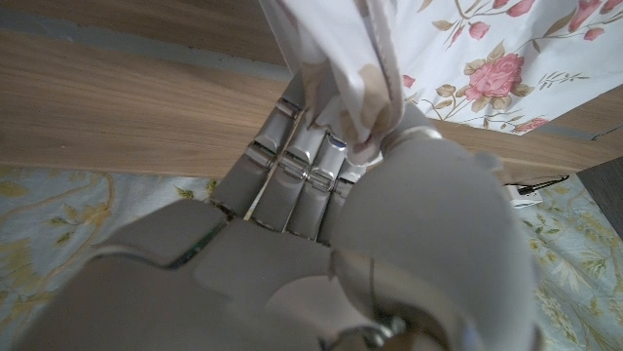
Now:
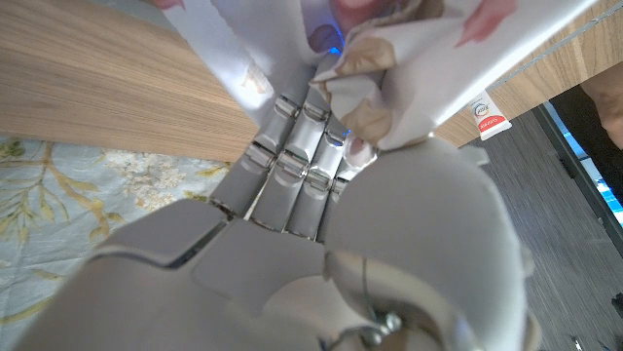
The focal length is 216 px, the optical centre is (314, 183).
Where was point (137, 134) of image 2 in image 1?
hidden
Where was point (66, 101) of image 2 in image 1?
hidden
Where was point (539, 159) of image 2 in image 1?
out of view
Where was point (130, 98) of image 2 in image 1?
hidden
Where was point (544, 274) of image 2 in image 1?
out of view
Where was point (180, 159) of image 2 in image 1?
hidden
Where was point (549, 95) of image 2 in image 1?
out of view
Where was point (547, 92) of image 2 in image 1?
out of view
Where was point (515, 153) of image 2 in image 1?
out of view
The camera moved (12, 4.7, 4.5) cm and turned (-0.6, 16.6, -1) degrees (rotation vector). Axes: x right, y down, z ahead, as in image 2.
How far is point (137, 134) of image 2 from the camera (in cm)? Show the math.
Match in image 1: hidden, so can't triangulate
Depth ≈ 36.0 cm
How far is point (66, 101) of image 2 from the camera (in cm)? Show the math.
Match in image 1: hidden, so can't triangulate
Depth ≈ 28.5 cm
